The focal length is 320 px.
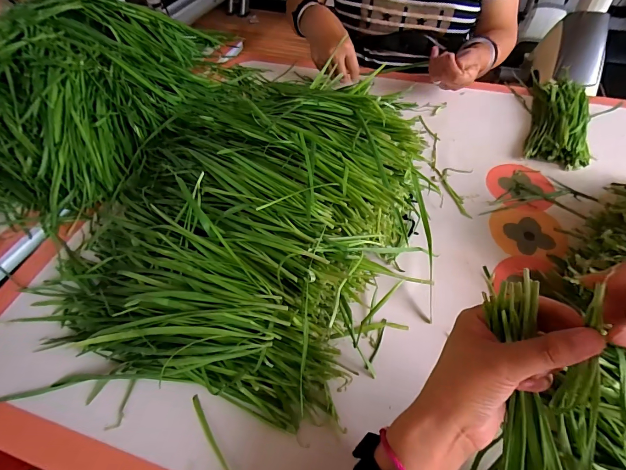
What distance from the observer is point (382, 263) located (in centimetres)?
39.7

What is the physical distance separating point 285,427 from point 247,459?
1.61 inches

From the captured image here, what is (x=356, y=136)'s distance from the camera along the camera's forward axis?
0.395 metres

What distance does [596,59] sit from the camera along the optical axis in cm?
112.6

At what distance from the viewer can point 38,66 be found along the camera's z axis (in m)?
0.458

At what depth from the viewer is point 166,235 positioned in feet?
1.160

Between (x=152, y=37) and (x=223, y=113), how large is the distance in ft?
1.216

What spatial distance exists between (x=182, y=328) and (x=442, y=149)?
0.476m

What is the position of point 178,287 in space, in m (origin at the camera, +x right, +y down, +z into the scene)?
(-0.137, 0.053, 0.322)

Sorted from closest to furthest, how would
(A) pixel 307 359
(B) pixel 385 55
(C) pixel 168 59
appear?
(A) pixel 307 359 < (C) pixel 168 59 < (B) pixel 385 55

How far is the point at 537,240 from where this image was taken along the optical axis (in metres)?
0.421

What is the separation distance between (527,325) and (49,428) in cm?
50.6

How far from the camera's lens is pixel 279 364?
0.956 feet

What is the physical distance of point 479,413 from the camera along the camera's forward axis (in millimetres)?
195

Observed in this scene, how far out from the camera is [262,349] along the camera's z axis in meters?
0.293

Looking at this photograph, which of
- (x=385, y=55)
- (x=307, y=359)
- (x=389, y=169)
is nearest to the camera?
(x=307, y=359)

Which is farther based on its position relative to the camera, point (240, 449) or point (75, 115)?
point (75, 115)

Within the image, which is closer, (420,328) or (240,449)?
(240,449)

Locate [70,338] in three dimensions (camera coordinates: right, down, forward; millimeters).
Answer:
(-271, 115, 354)

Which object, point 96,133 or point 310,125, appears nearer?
point 310,125

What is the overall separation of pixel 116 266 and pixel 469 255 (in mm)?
443

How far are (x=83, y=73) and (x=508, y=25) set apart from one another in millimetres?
858

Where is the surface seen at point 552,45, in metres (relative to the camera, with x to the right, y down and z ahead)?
(0.901, -0.715, 1.193)
